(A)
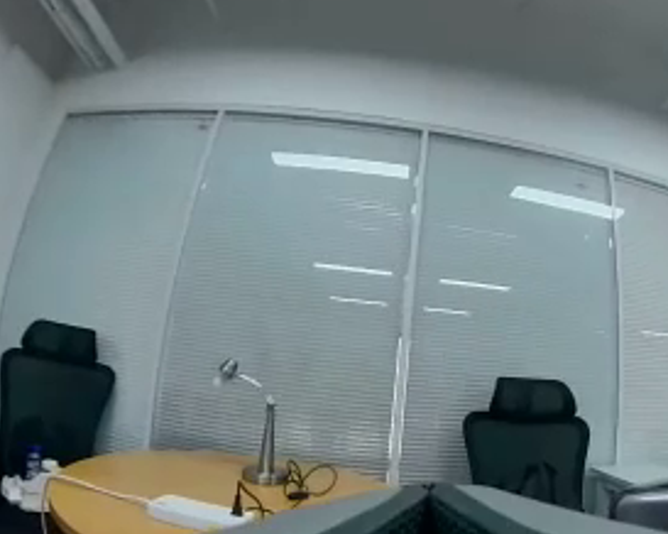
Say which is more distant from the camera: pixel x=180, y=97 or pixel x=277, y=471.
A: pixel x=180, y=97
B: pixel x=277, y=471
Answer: A
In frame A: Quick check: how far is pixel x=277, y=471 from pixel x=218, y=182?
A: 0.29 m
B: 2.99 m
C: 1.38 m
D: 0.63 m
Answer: C
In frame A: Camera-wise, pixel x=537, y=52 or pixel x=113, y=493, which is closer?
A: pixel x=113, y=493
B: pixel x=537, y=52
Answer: A
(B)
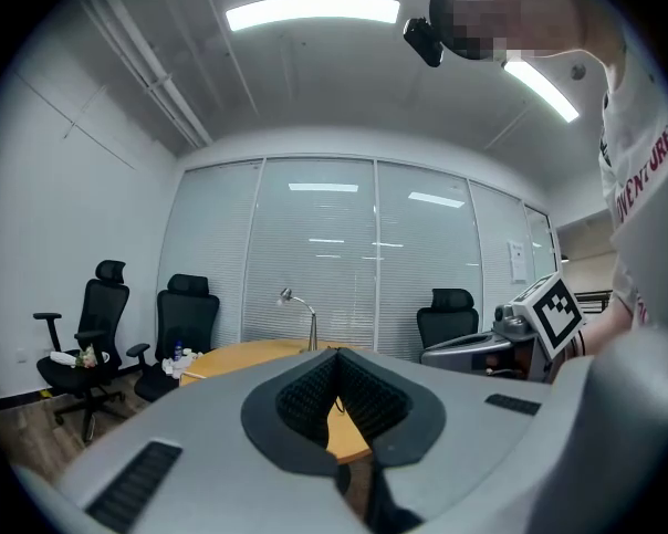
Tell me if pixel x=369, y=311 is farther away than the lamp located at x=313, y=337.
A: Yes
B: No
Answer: A
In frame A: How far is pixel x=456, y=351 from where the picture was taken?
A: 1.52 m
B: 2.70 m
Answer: A
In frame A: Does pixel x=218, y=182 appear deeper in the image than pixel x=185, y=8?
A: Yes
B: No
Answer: B
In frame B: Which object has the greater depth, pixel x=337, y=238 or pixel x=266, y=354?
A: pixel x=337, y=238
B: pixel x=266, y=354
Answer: A
